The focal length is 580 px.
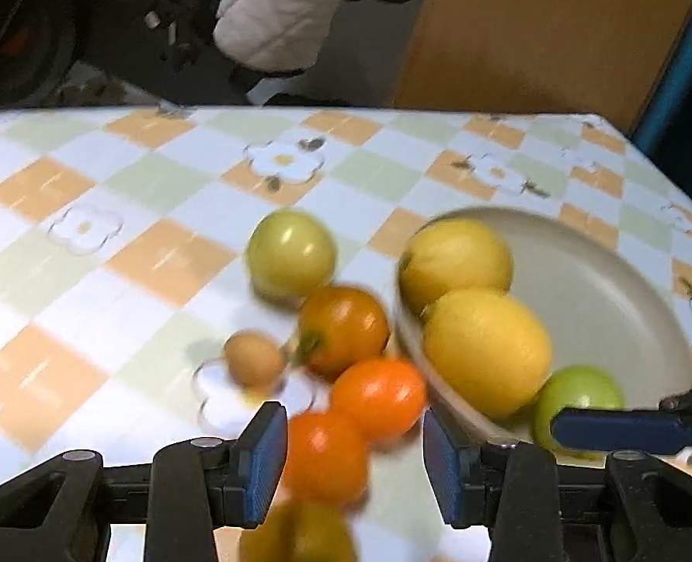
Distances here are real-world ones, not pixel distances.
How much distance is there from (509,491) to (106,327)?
0.233 m

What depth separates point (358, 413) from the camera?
0.789 feet

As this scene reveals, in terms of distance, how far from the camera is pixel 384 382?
24.5cm

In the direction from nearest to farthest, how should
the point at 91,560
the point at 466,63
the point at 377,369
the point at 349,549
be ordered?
the point at 91,560 → the point at 349,549 → the point at 377,369 → the point at 466,63

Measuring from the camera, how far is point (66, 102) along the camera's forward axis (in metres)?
1.195

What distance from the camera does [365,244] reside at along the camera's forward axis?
0.360 meters

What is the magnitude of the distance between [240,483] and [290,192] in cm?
29.6

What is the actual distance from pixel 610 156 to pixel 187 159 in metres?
0.427

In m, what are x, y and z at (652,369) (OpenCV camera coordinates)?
(0.187, 0.054, 0.317)

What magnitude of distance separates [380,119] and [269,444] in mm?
411

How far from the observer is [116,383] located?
0.815 feet

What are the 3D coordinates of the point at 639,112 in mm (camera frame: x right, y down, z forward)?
(376, -216, 655)

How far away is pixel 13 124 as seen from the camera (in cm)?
37.2

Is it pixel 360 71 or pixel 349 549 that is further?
pixel 360 71

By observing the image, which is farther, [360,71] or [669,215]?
[360,71]

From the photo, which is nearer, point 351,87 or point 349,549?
point 349,549

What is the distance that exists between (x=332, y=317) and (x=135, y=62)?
3.213 feet

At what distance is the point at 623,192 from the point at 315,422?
16.30 inches

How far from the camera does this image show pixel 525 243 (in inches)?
14.76

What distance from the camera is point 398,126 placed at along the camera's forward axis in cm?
48.8

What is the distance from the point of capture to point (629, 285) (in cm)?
35.7

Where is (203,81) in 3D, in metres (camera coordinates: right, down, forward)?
(-0.265, -0.372, 1.016)

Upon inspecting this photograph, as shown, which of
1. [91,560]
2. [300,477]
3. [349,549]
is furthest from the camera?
[300,477]
